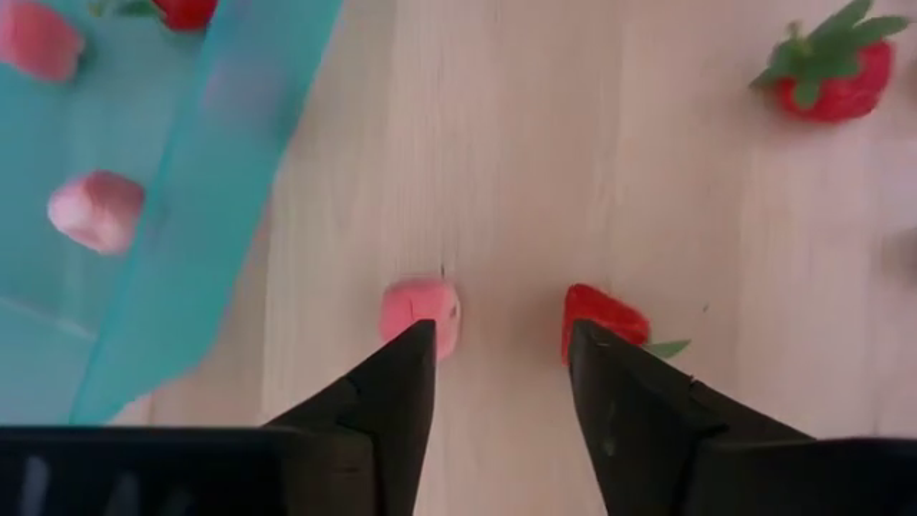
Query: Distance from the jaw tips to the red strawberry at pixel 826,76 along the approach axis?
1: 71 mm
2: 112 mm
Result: 1
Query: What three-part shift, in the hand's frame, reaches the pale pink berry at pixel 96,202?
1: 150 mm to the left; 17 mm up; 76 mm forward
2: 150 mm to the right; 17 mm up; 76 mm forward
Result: 1
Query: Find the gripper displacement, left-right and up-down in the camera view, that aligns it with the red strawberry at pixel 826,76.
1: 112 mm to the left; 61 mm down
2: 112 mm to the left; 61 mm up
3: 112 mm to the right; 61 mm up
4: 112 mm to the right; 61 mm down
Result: 3
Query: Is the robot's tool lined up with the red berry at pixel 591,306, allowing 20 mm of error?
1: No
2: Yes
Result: 1
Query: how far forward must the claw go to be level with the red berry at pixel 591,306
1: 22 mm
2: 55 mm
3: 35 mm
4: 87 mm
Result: 2
